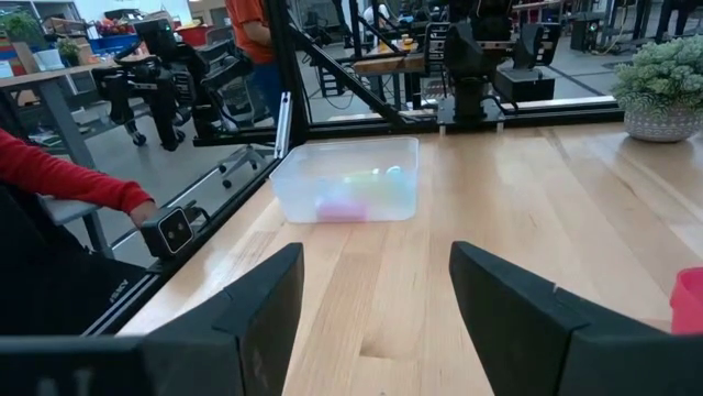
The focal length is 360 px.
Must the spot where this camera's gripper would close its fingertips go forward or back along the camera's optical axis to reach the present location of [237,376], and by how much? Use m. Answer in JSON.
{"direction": "back", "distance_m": 0.053}

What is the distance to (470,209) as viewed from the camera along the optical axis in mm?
441

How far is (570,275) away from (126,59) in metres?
0.804

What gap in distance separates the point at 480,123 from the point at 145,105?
671 mm

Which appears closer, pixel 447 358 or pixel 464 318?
pixel 464 318

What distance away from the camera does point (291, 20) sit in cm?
69.6

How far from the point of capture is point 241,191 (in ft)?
1.878

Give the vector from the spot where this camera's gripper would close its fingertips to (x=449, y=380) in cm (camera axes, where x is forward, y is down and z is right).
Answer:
(13.6, 10.9, 5.8)

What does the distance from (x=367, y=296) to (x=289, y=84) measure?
0.546 meters

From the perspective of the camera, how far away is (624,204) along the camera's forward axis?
0.405m

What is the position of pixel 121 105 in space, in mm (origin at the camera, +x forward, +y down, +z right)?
(675, -175, -440)

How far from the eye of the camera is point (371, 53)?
7.029 feet

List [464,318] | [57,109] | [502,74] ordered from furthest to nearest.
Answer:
[57,109] > [502,74] > [464,318]

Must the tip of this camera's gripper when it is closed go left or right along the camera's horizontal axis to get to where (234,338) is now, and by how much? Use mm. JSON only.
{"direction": "left", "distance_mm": 29}

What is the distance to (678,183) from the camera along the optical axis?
0.429 meters

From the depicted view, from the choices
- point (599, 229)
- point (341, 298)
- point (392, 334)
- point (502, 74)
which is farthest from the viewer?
point (502, 74)

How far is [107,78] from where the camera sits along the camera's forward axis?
25.74 inches

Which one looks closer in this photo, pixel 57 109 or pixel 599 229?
pixel 599 229

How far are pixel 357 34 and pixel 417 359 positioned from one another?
6.853 ft

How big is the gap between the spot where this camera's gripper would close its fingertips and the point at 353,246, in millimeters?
298

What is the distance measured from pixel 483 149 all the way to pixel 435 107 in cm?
28.9

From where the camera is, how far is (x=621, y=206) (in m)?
0.404

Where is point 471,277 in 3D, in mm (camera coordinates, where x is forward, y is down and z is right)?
(91, 21, 31)

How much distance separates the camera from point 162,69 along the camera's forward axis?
2.252 ft

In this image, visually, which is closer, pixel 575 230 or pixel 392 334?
pixel 392 334

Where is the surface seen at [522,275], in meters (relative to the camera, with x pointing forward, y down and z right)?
(0.080, 0.018, 0.039)

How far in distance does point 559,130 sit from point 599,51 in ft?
18.454
